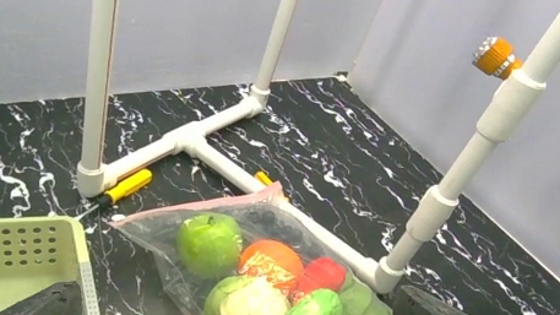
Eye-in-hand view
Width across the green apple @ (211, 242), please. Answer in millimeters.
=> I'd say 76 mm.
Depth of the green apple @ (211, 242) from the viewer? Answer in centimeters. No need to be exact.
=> The depth is 60 cm.
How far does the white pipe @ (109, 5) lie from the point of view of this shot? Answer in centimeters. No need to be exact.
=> I'd estimate 52 cm.
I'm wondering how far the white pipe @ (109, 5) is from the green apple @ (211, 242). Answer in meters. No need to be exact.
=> Approximately 0.27 m.
